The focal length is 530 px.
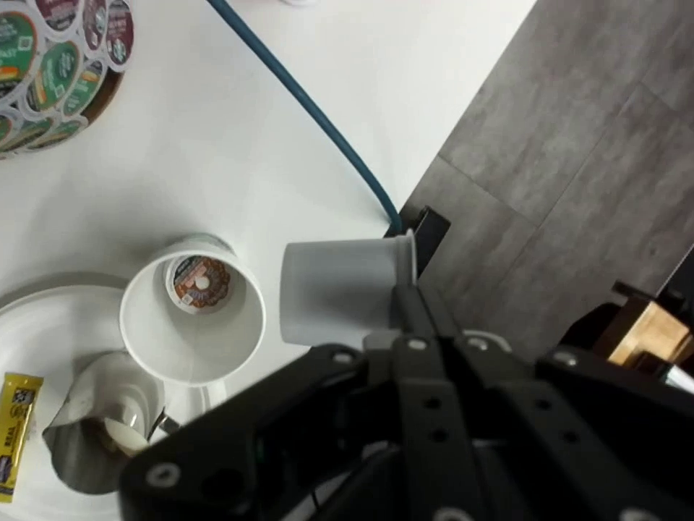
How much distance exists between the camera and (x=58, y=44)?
0.794 ft

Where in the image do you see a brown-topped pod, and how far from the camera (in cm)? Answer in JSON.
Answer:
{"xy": [203, 284], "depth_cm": 37.7}

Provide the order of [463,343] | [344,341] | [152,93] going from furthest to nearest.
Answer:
1. [152,93]
2. [344,341]
3. [463,343]

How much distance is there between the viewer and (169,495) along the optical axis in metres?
0.080

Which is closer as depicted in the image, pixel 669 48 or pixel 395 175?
pixel 395 175

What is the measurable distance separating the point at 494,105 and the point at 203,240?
44.63 inches

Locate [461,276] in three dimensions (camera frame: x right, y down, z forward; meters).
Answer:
(0.309, 0.042, 1.459)

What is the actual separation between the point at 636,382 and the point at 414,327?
50 millimetres

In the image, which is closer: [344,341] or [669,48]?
[344,341]

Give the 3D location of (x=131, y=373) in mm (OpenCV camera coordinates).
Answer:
(-182, 95, 437)

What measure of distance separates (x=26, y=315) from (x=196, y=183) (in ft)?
0.560

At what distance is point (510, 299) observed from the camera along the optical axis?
4.970ft

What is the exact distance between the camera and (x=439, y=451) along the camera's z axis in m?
0.085

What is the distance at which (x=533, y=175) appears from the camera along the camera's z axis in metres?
1.439

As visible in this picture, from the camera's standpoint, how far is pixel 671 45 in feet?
4.739

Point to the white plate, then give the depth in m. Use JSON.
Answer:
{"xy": [56, 322], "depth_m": 0.424}

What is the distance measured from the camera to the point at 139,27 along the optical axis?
0.394 metres

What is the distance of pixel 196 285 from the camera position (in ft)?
1.232
